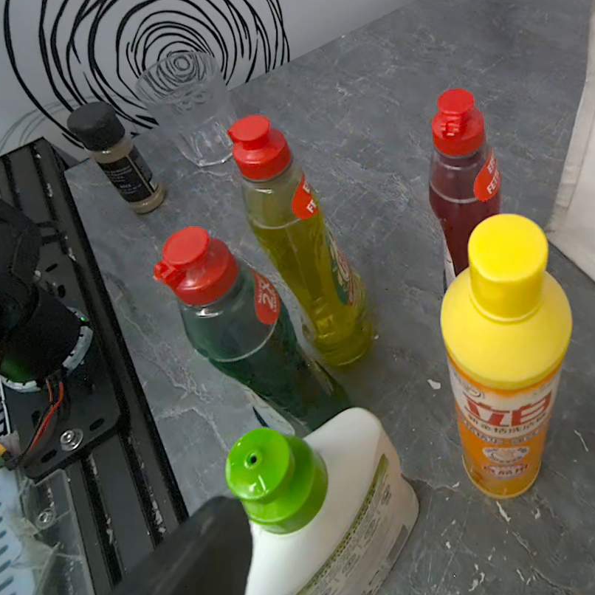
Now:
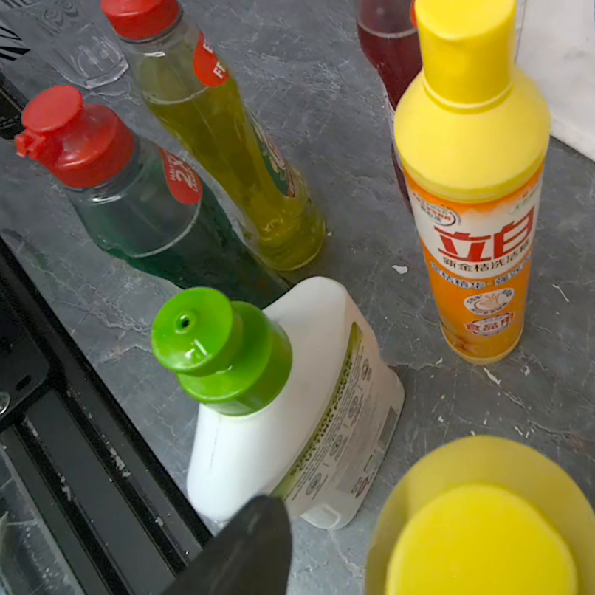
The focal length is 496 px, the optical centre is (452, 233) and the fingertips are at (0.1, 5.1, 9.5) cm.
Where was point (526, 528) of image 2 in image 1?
out of view
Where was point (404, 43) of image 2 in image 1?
[465, 207]
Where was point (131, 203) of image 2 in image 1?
[225, 319]
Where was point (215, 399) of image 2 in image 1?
[263, 520]
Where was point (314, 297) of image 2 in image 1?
[352, 431]
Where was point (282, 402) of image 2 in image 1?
[313, 526]
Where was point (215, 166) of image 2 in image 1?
[293, 279]
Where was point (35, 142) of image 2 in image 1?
[168, 270]
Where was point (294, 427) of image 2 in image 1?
[318, 547]
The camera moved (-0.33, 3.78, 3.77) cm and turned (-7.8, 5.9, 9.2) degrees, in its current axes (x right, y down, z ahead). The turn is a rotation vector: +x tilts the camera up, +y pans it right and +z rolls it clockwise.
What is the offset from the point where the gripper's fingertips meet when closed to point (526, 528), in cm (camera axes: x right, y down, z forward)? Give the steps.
In image 1: out of view, so can't triangulate
Depth ≈ 8.2 cm
Right of the camera ≈ 1.2 cm
Down from the camera ≈ 4.5 cm
From the fingertips = (right, down, depth) - fingertips = (1.2, 4.5, 8.2) - (0.1, 5.1, 9.5) = (1.1, -0.6, -1.3) cm
Would the fingertips close on that exact spot? maybe
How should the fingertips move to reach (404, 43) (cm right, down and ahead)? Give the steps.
In image 1: (465, 207)
Lens distortion: small, but non-square pixels can throw off triangulation
Depth ≈ 25.3 cm
Right of the camera ≈ -2.5 cm
Down from the camera ≈ -9.1 cm
From the fingertips = (right, down, depth) - fingertips = (-2.5, -9.1, 25.3) - (0.1, 5.1, 9.5) = (-2.6, -14.2, 15.8) cm
Would the fingertips close on that exact spot? no
